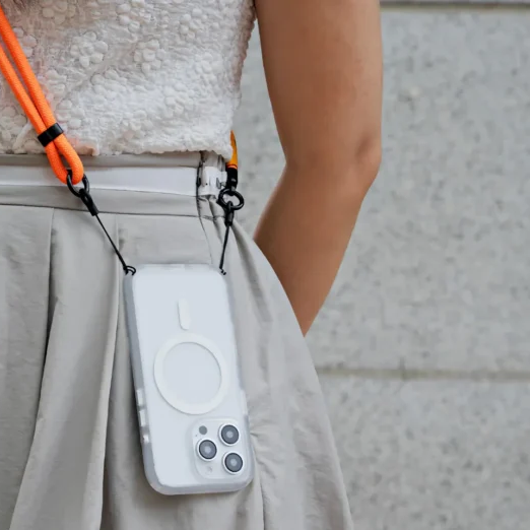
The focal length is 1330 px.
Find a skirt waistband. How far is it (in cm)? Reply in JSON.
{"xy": [46, 190], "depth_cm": 91.6}
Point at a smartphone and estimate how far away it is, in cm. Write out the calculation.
Pixel: (187, 381)
Endpoints: (169, 265), (205, 492)
Apparent span = √((205 - 169)² + (492 - 265)²) = 230 px
Physical span ≈ 15.4 cm
Distance from the camera = focal length · physical span / apparent span = 1330 · 15.4 / 230 = 89.1 cm
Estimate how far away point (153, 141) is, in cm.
92.0
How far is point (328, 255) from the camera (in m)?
1.066
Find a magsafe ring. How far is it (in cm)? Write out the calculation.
Pixel: (166, 385)
Endpoints: (176, 336), (205, 413)
Apparent span = √((205 - 176)² + (413 - 336)²) = 82 px
Physical span ≈ 5.5 cm
Distance from the camera = focal length · physical span / apparent span = 1330 · 5.5 / 82 = 89.2 cm
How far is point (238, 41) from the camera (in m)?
0.970
